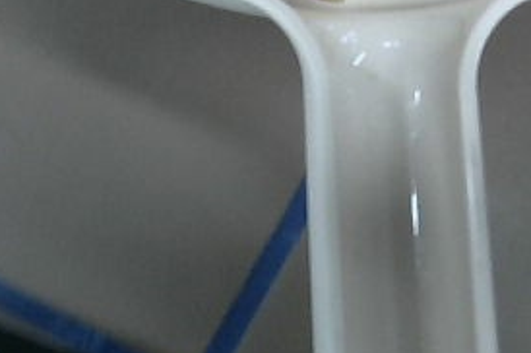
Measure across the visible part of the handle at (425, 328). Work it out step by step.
Real size ≈ 2.9 cm
Endpoints: (315, 334), (493, 325)
Size in the image = √((493 - 315)² + (334 - 325)²) = 178 px
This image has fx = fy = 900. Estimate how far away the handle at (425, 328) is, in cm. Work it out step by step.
Distance = focal length × real size / size in the image = 900 × 2.9 / 178 = 14.7 cm
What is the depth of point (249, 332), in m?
0.335
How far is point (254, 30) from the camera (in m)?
0.363
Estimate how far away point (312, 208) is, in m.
0.149
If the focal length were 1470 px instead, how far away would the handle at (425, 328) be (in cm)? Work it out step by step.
Distance = focal length × real size / size in the image = 1470 × 2.9 / 178 = 23.9 cm
